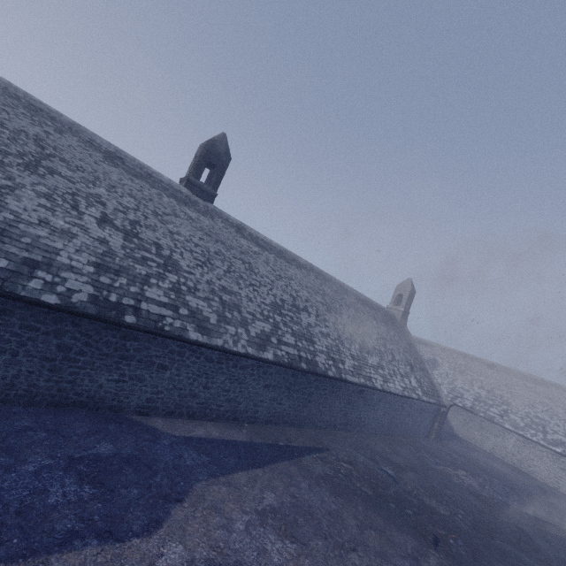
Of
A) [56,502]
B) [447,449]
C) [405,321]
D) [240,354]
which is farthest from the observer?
[405,321]

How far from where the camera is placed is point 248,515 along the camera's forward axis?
7098 millimetres

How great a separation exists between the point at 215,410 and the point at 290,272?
9836mm

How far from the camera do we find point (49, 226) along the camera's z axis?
8.62 metres

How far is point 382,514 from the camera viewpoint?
9.55 meters

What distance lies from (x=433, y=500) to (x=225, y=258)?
14.4 metres

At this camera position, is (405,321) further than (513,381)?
No

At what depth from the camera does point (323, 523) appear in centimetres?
789

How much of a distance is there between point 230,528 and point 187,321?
19.9ft

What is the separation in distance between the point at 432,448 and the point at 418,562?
14709 mm

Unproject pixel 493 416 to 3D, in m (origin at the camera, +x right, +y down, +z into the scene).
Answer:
(21.16, 13.44, 28.39)

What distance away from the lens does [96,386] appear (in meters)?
8.55

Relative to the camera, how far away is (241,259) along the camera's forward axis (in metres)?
15.4

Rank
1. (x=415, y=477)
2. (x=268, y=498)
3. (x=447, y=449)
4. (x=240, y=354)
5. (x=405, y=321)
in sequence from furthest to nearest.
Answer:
(x=405, y=321) → (x=447, y=449) → (x=415, y=477) → (x=240, y=354) → (x=268, y=498)

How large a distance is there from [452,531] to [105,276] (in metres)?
15.0

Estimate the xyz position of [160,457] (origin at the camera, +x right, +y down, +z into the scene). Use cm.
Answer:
(-340, 484, 785)

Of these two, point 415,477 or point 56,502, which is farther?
point 415,477

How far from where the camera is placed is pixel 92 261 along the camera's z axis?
897 centimetres

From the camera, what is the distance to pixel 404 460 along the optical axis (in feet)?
51.2

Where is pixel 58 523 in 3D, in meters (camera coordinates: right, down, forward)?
(-4.01, 4.31, 5.07)

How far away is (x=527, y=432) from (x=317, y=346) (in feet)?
84.3

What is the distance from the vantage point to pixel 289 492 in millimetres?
8680

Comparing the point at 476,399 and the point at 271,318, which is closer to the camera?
the point at 271,318
